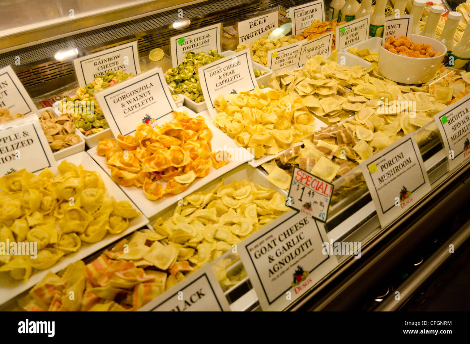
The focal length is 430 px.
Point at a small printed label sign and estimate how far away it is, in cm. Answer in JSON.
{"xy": [285, 259], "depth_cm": 70.1}
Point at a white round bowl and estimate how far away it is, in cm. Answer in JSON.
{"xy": [410, 64], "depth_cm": 109.0}
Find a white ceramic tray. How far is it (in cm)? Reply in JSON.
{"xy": [197, 183], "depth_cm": 88.6}
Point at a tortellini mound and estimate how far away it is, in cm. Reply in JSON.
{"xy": [163, 156], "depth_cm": 88.1}
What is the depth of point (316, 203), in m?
0.712
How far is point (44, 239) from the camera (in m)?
0.726
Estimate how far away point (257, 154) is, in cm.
94.5
